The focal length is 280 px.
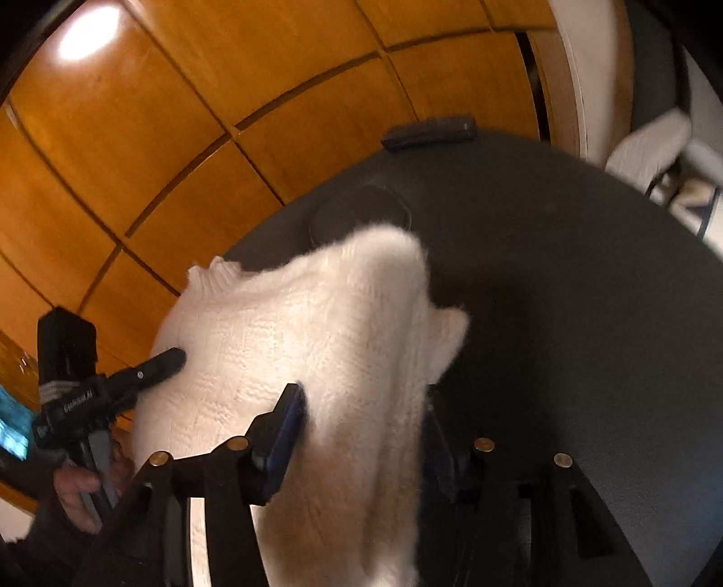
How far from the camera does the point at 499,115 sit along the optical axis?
0.53 metres

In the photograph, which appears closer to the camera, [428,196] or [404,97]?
[428,196]

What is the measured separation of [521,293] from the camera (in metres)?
0.18

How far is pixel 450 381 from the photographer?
0.17 meters

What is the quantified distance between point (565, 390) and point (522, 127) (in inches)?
31.65

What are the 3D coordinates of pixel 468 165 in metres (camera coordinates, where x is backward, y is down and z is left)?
(-0.297, -0.191, -0.137)

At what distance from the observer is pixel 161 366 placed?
0.520ft

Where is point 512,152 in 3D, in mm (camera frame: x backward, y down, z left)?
(-278, -215, -199)

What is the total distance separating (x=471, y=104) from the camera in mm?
502

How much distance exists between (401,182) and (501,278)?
0.704ft

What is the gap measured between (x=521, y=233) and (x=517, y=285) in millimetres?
60

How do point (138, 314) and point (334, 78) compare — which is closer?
point (334, 78)

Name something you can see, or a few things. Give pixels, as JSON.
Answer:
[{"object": "white sweater", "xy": [316, 325]}]

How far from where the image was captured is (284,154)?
1.623 feet

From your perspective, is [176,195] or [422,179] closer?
[422,179]

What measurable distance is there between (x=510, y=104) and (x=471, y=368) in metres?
0.78

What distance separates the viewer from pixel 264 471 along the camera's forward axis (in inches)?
2.87

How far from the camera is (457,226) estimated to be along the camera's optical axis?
24.6 cm
